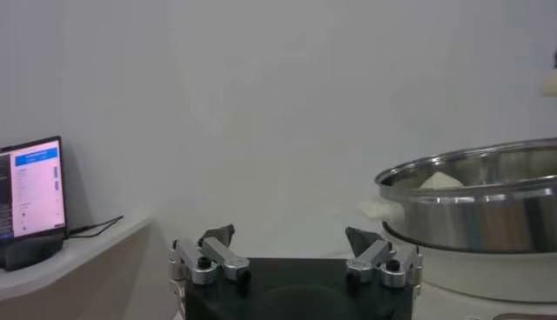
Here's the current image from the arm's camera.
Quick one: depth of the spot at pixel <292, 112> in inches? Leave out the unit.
28.1
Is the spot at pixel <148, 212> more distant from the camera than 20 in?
yes
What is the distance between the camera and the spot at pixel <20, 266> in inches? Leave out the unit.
19.0
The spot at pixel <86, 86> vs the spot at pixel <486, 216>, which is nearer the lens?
spot at pixel <486, 216>
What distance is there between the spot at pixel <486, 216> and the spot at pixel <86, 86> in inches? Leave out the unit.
34.3
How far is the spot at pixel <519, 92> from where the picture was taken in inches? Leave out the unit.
27.1
